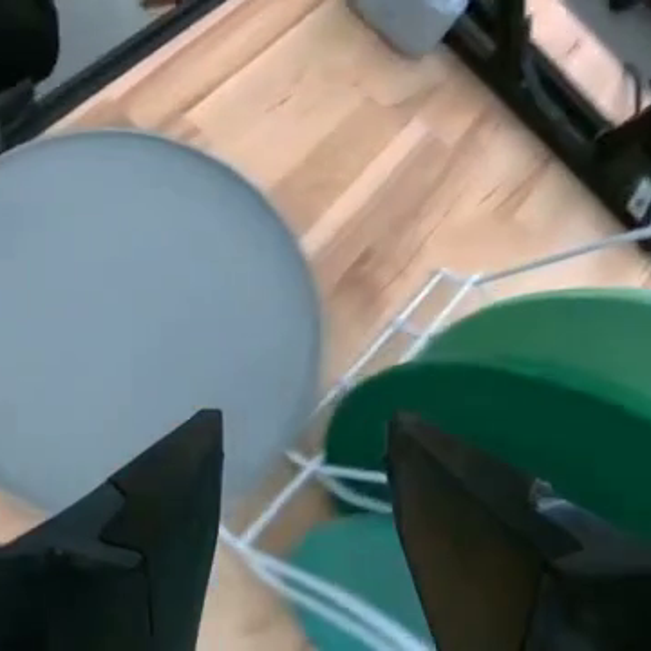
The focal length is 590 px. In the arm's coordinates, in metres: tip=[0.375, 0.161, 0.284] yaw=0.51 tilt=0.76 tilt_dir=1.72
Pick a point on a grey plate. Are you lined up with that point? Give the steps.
Grey plate: at (116, 306)
Spot straight below the gripper: (122, 506)
Error right in the image ≈ -0.015 m
Error up in the image ≈ 0.129 m
Image right, in the arm's axes = (cos(yaw), sin(yaw)) = (cos(0.51), sin(0.51)) = (0.873, 0.488)
Image up, in the arm's axes = (-sin(yaw), cos(yaw)) = (-0.488, 0.873)
Move = error right · image right + error up · image up = -0.015 · (0.873, 0.488) + 0.129 · (-0.488, 0.873) = (-0.076, 0.105) m
New position = tip + move = (0.375, 0.161) + (-0.076, 0.105) = (0.299, 0.266) m
Length of the move = √((-0.076)² + 0.105²) = 0.130 m
Lined up (within 0.02 m)? 0.130 ≥ 0.02, so no
